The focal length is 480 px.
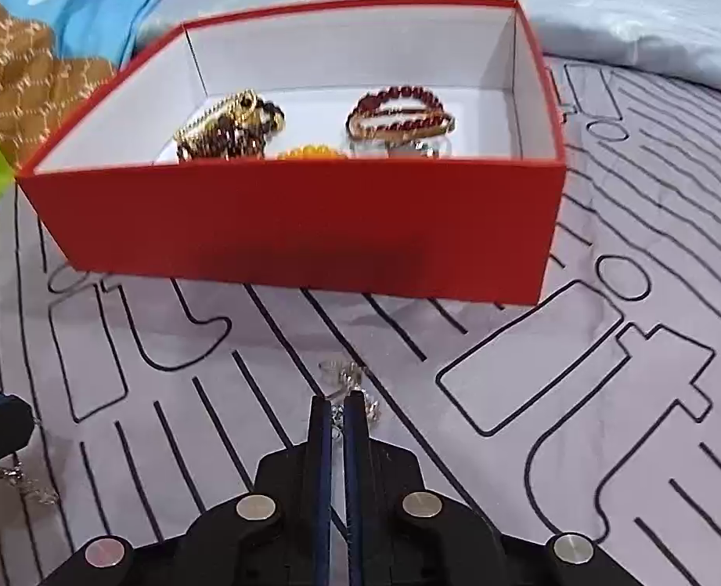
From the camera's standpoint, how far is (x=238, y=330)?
0.621ft

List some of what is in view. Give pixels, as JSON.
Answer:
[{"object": "thin silver-gold chain", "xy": [348, 381]}]

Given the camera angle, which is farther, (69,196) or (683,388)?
(69,196)

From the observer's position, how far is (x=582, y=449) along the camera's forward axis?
0.142m

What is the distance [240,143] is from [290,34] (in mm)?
94

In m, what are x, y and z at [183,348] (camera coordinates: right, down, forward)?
(-0.071, 0.022, 0.187)

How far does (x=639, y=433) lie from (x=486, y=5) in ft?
0.799

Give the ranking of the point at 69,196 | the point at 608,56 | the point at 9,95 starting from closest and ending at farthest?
1. the point at 69,196
2. the point at 608,56
3. the point at 9,95

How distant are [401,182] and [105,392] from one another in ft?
0.465

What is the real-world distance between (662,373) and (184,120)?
0.320 metres

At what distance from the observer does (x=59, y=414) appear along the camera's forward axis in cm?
17.1

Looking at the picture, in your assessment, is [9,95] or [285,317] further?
[9,95]

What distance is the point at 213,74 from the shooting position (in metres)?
0.317

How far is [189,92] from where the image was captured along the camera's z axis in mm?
312

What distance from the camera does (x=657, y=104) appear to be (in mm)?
266

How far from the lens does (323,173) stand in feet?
0.485

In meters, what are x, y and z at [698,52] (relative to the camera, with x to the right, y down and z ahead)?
(0.255, -0.178, 0.265)

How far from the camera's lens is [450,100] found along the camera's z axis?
0.284 meters
